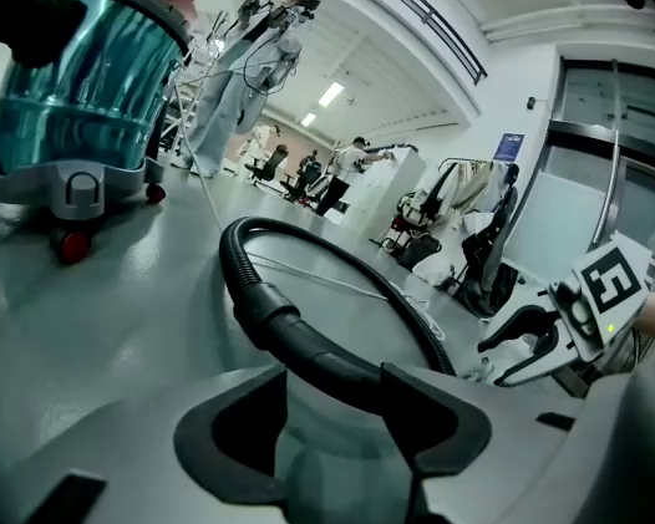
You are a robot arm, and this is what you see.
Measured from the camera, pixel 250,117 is 124 centimetres away.
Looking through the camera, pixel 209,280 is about 26 centimetres away.
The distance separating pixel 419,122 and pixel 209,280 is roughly 449 centimetres.
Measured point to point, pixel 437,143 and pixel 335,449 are 384 centimetres apart.
